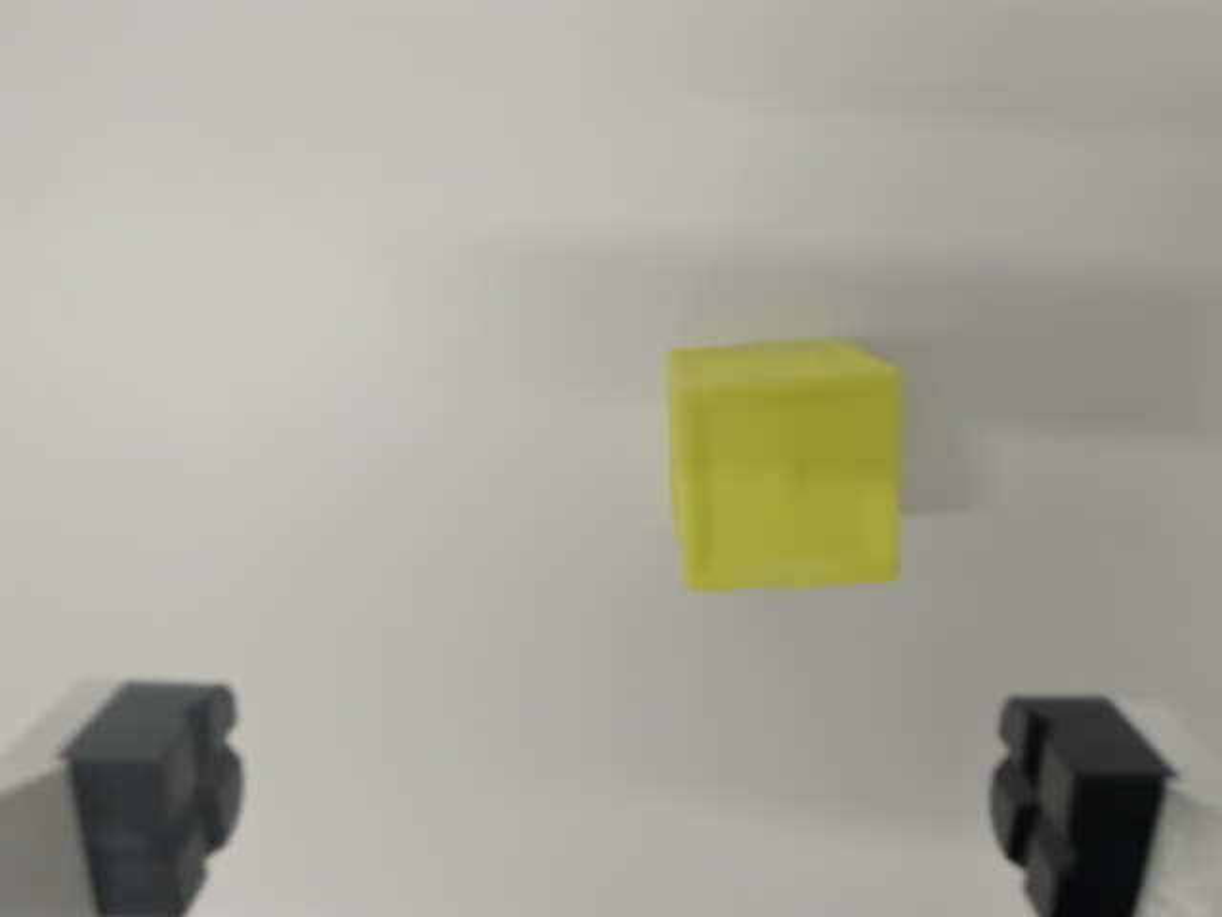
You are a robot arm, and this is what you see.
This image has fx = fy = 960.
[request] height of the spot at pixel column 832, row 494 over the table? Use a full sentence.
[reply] Measured up from the table, the spot at pixel column 832, row 494 is at 4.9 centimeters.
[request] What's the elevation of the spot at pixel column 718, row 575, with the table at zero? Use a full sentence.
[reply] Relative to the table, the height of the spot at pixel column 718, row 575 is 5.1 centimeters.
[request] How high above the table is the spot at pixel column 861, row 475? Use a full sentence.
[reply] Relative to the table, the height of the spot at pixel column 861, row 475 is 4.9 centimeters.
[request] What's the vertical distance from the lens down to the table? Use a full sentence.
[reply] The camera is 28.5 centimeters above the table.
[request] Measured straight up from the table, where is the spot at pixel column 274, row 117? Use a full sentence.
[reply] Relative to the table, the height of the spot at pixel column 274, row 117 is 0.0 centimeters.
